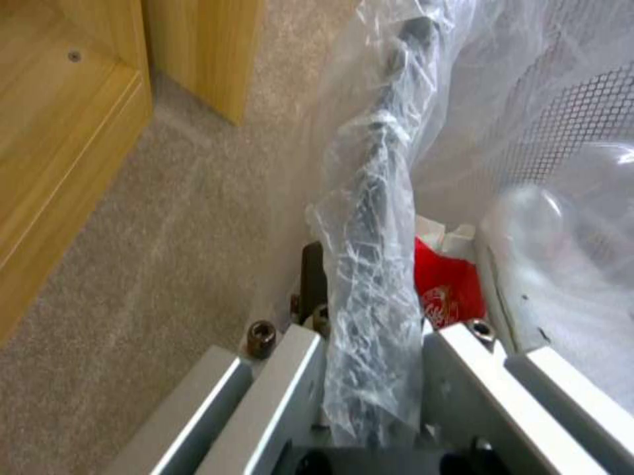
- So how far away from us is pixel (205, 186) in this picture? Measure in cm.
- 51.8cm
- Could you tell me how far apart pixel (174, 355) and pixel (61, 419) really are? Measure in cm.
- 13.0cm
- Say the depth of pixel (617, 125). Measure in cm.
- 16.5cm
- What's the distance from my viewpoint to pixel (66, 254)? Measure in cm.
- 42.3cm
- Length of the straight line joining pixel (66, 254) and pixel (548, 168)? Measure in cm.
- 52.4cm
